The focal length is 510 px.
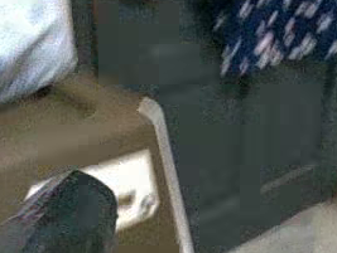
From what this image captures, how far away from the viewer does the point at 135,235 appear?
0.421 m

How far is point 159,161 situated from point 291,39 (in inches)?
31.08

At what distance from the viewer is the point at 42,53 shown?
48.2 cm

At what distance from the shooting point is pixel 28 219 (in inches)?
3.03

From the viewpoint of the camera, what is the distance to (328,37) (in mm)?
1194

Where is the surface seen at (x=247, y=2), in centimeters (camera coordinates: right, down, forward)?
(15.9, -24.5, 103.3)

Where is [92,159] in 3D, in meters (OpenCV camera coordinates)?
(-0.055, 0.025, 0.390)

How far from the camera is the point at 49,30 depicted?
48.8 centimetres

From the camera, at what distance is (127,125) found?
41.4 cm

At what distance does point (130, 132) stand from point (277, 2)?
74.6 cm

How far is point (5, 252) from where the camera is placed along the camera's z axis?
0.069 meters

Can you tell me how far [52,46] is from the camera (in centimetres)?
49.1

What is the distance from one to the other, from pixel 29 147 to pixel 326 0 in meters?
0.929

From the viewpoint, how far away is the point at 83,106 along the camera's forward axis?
1.486 ft

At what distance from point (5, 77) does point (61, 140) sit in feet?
0.338

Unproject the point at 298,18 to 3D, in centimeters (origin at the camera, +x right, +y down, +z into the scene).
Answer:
(28.4, -23.6, 112.0)
